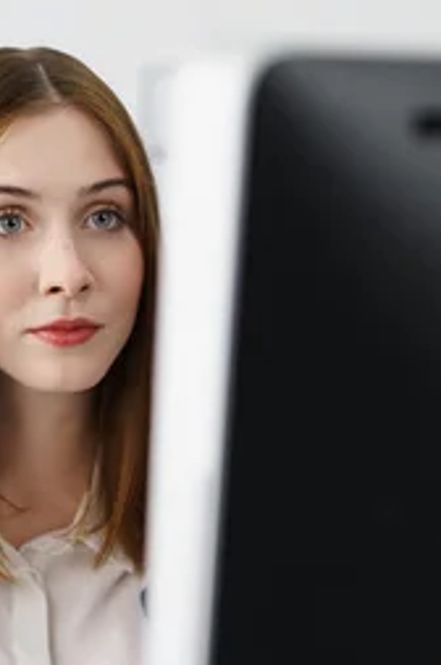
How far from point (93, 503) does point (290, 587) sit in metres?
0.86

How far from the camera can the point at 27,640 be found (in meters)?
1.24

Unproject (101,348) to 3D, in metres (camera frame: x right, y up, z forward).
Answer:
(-0.09, -0.01, 1.20)

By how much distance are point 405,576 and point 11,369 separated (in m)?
0.77

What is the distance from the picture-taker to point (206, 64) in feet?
1.40

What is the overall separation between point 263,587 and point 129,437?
87cm

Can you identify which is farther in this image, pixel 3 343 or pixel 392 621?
pixel 3 343

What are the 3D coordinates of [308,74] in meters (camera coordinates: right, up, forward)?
(0.02, 0.06, 0.42)

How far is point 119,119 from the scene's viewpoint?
4.11 ft

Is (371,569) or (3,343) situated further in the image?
(3,343)

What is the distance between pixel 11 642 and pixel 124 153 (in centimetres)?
38

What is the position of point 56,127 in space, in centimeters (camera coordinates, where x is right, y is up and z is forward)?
(-12, 15, 122)

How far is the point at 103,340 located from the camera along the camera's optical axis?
120 centimetres

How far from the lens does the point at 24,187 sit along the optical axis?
47.0 inches

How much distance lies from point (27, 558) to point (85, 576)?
49 millimetres

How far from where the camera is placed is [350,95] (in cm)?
43

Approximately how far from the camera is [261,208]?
0.42 meters

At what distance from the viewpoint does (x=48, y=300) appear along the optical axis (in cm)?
117

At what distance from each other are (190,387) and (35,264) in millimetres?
773

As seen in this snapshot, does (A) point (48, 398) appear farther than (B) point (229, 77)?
Yes

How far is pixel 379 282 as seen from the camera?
0.44 metres
